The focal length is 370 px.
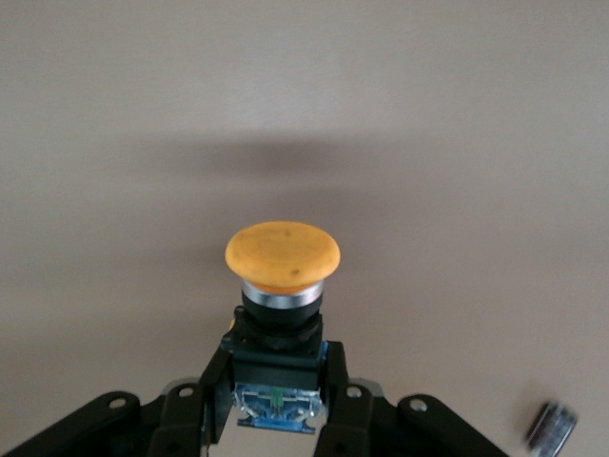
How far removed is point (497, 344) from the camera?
40.3 centimetres

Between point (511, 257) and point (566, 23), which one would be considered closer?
point (566, 23)

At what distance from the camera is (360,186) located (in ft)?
1.126

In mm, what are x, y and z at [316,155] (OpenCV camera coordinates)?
(9, -67, 333)

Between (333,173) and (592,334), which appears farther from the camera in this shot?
(592,334)

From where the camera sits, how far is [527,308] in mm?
393

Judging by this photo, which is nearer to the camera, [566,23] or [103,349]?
[566,23]

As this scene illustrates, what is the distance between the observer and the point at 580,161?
351mm

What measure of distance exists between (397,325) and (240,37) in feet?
1.020

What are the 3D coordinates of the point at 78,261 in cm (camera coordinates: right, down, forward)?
(-21.6, 3.0, 34.5)

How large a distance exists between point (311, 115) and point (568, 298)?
33.5cm

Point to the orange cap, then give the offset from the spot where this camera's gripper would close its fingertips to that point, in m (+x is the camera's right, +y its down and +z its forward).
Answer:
(283, 258), offset (0.002, -0.050, -0.032)

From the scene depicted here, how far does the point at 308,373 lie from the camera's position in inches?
5.33

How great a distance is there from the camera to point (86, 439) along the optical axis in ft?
0.314

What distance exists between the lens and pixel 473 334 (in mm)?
397

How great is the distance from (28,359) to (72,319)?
67 mm

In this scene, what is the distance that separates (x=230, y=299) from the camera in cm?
36.6

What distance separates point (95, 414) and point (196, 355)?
292 millimetres
